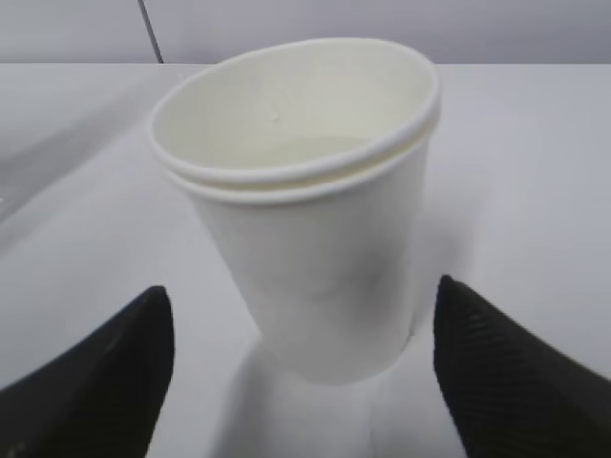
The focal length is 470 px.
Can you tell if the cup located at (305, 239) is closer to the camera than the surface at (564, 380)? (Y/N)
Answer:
N.
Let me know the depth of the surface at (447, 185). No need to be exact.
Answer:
9 inches.
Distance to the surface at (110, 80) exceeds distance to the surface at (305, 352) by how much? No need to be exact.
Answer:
12 inches.
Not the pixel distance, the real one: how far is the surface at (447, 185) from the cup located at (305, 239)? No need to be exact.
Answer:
6 inches.
